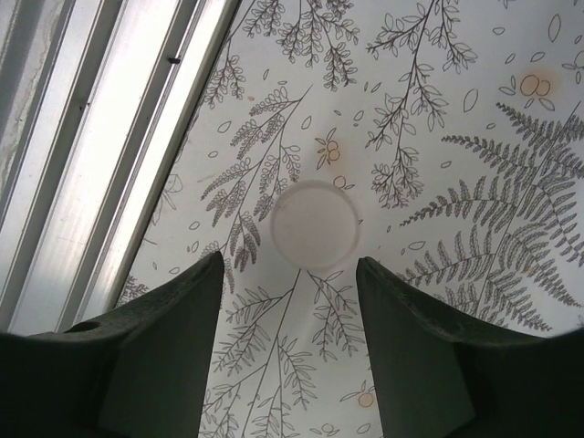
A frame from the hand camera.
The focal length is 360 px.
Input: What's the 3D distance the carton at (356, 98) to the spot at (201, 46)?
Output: I'd need a view that shows the carton, and this one doesn't.
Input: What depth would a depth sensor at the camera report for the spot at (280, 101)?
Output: 15.9 centimeters.
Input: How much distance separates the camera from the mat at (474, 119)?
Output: 16.1 centimeters.
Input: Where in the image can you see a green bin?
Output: I can't tell, because I don't see any green bin.
